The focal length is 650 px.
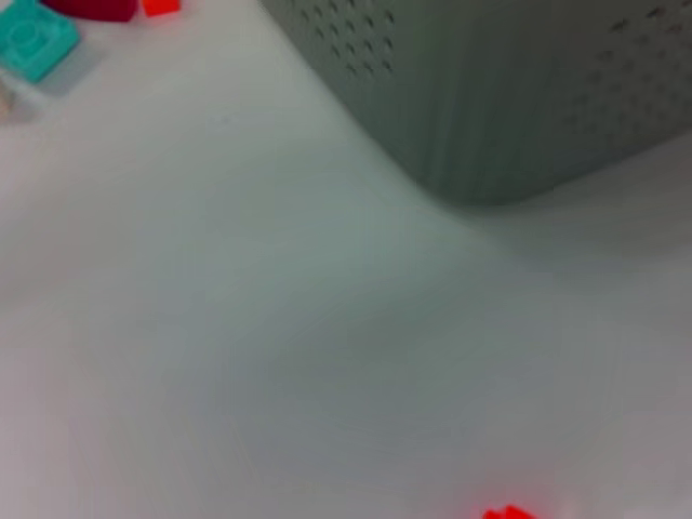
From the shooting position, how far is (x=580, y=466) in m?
0.218

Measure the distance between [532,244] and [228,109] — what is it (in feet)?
0.463

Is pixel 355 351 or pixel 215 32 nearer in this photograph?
pixel 355 351

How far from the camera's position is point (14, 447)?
0.751 ft

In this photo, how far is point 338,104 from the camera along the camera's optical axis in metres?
0.285

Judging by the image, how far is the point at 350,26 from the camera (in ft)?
0.708

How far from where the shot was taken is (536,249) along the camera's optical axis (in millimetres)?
252

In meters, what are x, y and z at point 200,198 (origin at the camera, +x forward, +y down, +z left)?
(0.268, -0.027, 0.062)

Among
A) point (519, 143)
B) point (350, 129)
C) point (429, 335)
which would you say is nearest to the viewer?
point (519, 143)

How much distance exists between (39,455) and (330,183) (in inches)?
5.74

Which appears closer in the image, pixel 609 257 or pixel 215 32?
pixel 609 257

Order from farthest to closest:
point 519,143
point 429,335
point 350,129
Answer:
point 350,129
point 429,335
point 519,143

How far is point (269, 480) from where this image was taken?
221 millimetres

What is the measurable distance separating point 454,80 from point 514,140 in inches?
1.25

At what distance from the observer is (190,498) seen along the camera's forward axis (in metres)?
0.219

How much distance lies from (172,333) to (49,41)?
0.151 meters

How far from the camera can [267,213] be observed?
264 millimetres

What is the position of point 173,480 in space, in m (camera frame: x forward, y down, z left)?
(0.222, 0.073, 0.060)

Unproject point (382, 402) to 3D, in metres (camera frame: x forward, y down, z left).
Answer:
(0.230, 0.049, -0.010)

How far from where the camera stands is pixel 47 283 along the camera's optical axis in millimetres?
254

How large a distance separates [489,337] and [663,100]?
10.0 cm

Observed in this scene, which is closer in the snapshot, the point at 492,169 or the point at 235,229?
the point at 492,169

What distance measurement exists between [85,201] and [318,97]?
10.7 cm
